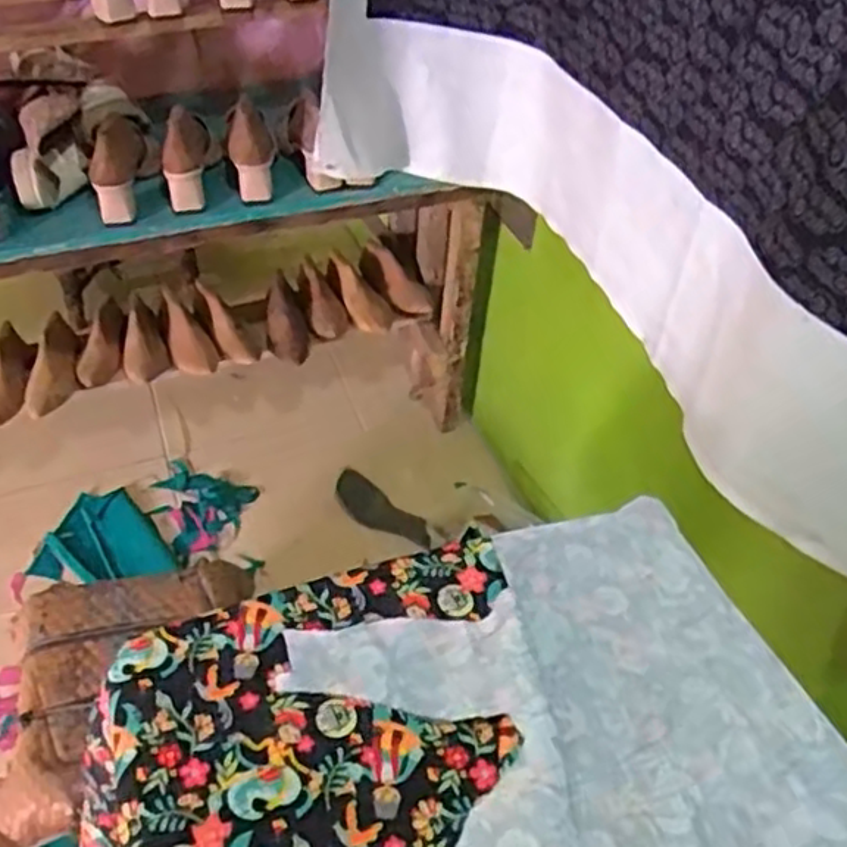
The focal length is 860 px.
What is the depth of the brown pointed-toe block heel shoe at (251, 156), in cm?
128.9
